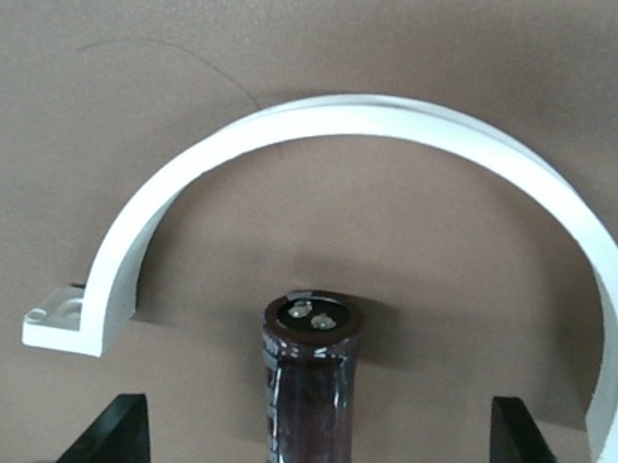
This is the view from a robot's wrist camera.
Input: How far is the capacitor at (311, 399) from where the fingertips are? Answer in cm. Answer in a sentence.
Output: The separation between the fingertips and the capacitor at (311, 399) measures 0.9 cm.
